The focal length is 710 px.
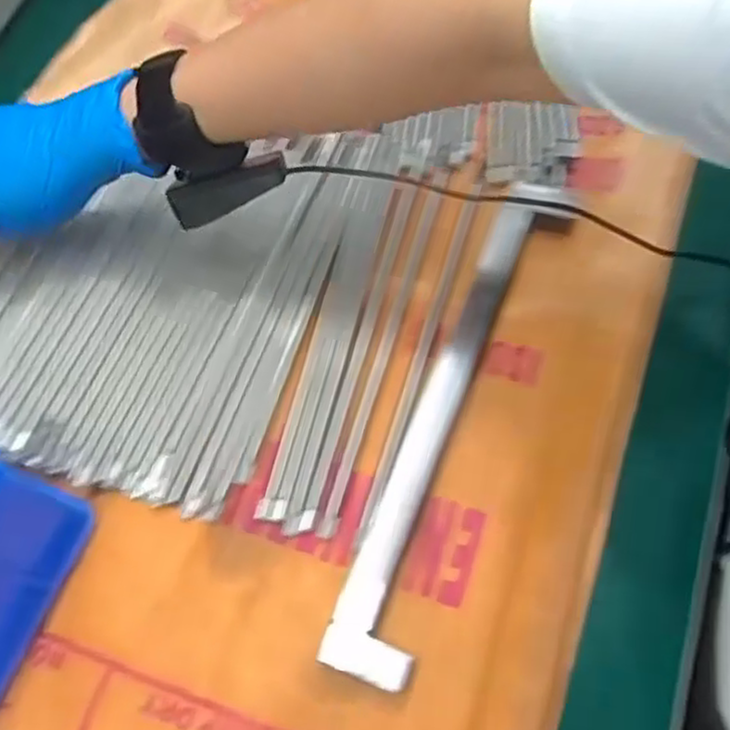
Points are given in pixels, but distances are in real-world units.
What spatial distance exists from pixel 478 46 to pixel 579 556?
0.27 m

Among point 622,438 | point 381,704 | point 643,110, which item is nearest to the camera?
point 643,110

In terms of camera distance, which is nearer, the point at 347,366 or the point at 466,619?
the point at 466,619

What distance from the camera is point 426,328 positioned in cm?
46.2

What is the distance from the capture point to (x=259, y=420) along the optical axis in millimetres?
449

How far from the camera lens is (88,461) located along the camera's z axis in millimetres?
432

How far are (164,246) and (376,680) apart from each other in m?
0.31

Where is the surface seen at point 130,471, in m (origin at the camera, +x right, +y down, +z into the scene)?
(-0.143, 0.065, 0.433)

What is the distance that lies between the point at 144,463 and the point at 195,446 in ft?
0.10

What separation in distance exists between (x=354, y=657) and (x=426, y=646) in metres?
0.04

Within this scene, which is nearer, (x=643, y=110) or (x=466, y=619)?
(x=643, y=110)

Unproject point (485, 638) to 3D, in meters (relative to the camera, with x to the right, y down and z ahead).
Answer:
(0.065, 0.147, 0.382)

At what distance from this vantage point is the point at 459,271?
468 mm

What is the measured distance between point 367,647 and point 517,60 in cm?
29.6

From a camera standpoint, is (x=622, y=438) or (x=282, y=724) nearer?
(x=282, y=724)

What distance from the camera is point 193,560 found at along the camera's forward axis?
418 millimetres

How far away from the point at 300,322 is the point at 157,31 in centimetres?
29.0

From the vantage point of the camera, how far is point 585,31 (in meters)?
0.28

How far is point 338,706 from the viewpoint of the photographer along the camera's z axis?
37.6 centimetres

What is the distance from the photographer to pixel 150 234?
1.611 ft

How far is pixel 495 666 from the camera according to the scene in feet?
1.23

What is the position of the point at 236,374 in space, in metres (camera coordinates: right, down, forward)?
(-0.083, 0.006, 0.463)

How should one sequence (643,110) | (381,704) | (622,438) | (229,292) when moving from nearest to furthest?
(643,110)
(381,704)
(622,438)
(229,292)
